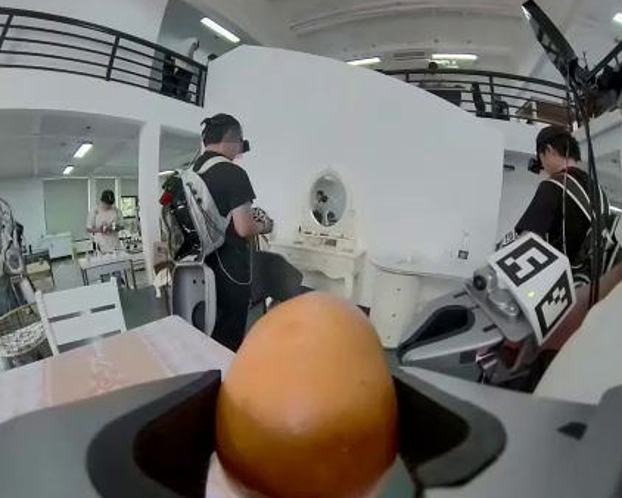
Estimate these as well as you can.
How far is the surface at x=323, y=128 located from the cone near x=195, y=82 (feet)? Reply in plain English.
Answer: I don't see any cone in this image.
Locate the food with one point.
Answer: x=308, y=411
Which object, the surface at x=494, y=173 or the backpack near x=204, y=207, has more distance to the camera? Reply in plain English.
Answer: Farther: the surface at x=494, y=173
